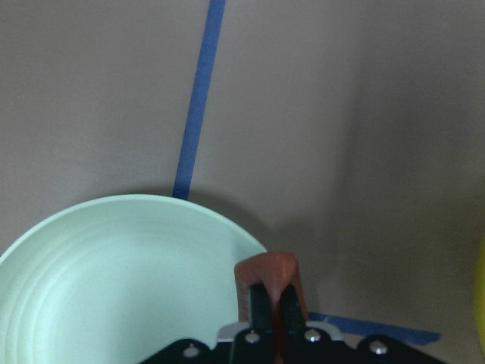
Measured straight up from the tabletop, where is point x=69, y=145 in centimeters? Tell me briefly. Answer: It's 0.0 centimetres up.
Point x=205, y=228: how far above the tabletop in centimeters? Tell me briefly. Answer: It's 1.5 centimetres up.
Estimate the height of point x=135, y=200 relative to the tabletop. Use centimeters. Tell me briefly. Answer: It's 2.2 centimetres up.
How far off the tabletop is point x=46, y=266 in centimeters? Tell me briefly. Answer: Its height is 1.5 centimetres.
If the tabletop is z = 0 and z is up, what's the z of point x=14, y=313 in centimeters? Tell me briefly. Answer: Its height is 1.7 centimetres.
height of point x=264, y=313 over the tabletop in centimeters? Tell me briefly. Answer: It's 10.5 centimetres up.
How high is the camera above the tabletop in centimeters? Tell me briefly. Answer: It's 23.2 centimetres up.
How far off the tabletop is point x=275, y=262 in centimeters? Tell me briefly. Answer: It's 8.0 centimetres up.
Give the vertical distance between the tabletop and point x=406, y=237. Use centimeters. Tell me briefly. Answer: It's 0.0 centimetres up.
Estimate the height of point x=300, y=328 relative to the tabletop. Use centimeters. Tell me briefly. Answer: It's 11.5 centimetres up.
